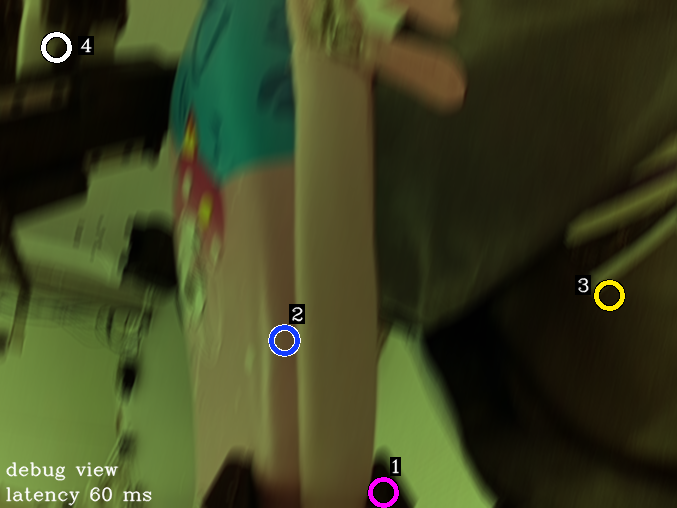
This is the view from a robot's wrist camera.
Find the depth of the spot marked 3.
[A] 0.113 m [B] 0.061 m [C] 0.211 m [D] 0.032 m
[C] 0.211 m
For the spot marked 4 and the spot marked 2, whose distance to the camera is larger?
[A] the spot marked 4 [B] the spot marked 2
[A] the spot marked 4
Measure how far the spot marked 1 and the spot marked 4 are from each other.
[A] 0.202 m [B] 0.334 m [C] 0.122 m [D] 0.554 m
[A] 0.202 m
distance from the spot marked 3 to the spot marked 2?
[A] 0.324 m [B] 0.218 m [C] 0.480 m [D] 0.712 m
[B] 0.218 m
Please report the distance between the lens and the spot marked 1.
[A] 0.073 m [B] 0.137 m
[A] 0.073 m
